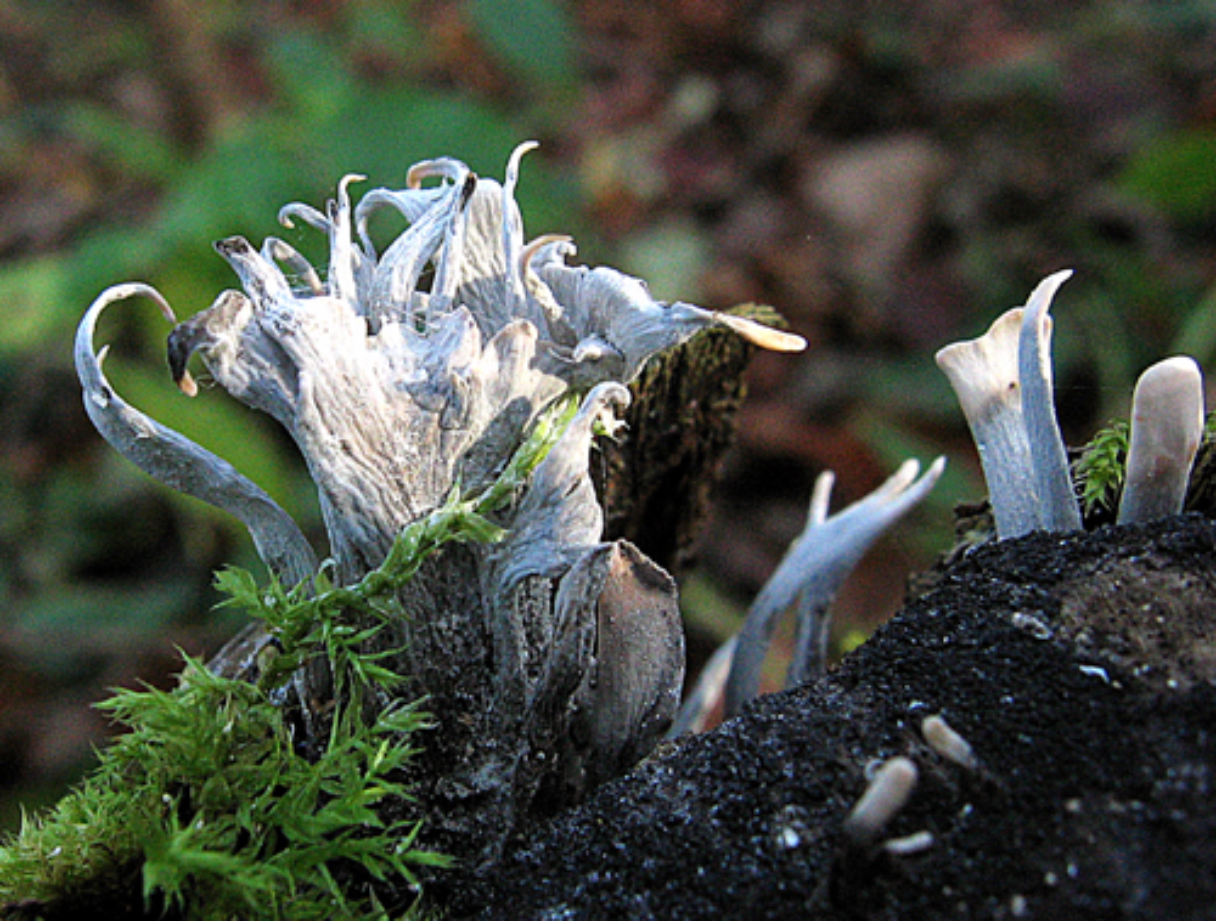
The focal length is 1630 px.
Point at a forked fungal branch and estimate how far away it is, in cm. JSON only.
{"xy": [1017, 416], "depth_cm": 12.6}
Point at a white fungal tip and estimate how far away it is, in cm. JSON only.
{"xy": [1163, 438], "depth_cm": 11.4}
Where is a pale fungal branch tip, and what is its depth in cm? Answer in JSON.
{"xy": [186, 453], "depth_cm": 11.7}
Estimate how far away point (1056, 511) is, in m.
0.122
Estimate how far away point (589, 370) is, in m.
0.120
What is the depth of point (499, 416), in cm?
11.9
